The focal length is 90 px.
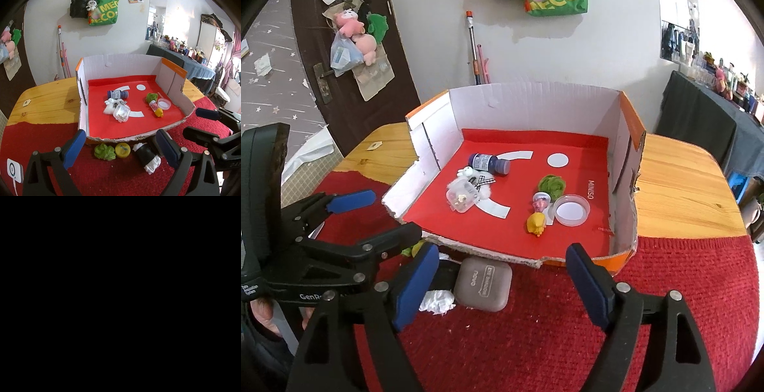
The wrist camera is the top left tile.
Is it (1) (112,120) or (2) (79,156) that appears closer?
(2) (79,156)

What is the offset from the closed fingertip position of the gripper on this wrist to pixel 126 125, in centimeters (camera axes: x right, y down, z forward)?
(1.2, 1.2, 7.1)

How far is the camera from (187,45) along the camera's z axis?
108.1 cm

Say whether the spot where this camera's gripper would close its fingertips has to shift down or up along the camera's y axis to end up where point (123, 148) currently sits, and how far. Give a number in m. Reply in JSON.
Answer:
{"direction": "down", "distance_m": 0.047}

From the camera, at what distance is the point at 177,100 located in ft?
0.833

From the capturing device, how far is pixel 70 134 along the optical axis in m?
0.179

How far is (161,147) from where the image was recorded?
85mm

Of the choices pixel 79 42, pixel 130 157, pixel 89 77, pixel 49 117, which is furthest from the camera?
pixel 79 42

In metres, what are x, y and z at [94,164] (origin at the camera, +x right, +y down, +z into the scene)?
(-0.048, 0.112, 0.140)

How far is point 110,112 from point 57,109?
0.164 metres

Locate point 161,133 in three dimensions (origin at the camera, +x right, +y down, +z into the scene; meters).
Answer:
(0.044, 0.031, 0.090)

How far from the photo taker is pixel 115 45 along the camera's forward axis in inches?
40.62

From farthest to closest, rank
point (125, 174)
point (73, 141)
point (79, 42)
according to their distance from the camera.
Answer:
point (79, 42), point (125, 174), point (73, 141)

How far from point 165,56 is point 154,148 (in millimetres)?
1065

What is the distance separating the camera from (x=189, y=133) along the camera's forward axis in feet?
0.295

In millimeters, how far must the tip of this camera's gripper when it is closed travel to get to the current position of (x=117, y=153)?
57

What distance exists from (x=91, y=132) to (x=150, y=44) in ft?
4.622

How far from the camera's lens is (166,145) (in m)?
0.076

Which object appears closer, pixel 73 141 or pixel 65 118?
pixel 73 141

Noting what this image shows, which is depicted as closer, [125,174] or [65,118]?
[125,174]

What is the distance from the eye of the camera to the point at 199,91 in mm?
363

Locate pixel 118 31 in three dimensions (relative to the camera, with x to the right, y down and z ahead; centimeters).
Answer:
(-2.9, -91.7, 89.0)

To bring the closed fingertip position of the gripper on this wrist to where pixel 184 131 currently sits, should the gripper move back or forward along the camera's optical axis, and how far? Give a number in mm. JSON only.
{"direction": "back", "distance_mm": 34}

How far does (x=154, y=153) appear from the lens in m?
0.146

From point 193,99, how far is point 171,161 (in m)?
0.359

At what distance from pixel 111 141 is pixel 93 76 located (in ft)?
0.716

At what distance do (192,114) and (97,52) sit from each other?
1.196m
